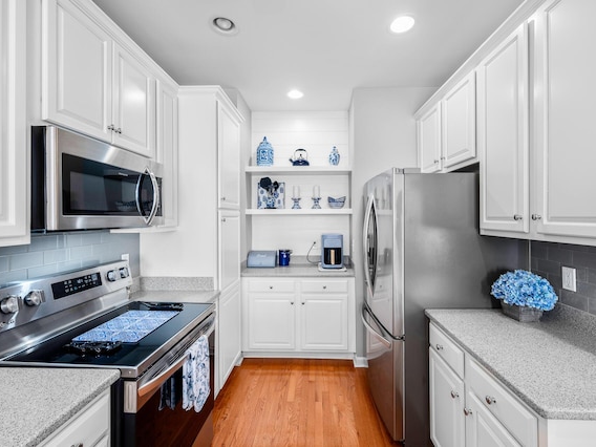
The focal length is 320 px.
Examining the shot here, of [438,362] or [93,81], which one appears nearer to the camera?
[93,81]

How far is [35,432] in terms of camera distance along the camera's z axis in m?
0.84

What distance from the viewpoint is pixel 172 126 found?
2.30 m

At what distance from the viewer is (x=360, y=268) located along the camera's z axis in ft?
10.2

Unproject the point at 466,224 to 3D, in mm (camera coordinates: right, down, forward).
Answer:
(1006, 3, 1907)

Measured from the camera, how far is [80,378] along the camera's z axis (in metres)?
1.12

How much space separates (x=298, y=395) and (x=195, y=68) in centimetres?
284

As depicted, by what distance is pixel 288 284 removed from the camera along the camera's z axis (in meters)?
3.14

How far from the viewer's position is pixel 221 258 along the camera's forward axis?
96.6 inches

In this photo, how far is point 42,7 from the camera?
1.22m

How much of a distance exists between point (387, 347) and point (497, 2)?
2.20m

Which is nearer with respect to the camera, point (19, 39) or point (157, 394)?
point (19, 39)

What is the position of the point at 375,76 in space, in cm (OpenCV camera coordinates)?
(69, -132, 287)

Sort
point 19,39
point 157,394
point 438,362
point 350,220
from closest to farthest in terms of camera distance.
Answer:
point 19,39, point 157,394, point 438,362, point 350,220

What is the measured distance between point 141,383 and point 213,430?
1.20 metres

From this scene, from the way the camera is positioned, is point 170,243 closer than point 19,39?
No

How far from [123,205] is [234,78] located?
1.80 metres

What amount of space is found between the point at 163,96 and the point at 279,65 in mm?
1008

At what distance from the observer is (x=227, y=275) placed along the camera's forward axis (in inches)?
103

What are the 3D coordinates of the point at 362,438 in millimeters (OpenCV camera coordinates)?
(423, 1403, 2106)

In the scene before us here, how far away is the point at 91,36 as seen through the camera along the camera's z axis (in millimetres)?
1486

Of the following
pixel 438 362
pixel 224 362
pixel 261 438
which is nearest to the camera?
pixel 438 362

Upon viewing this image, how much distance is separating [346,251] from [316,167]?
3.30ft
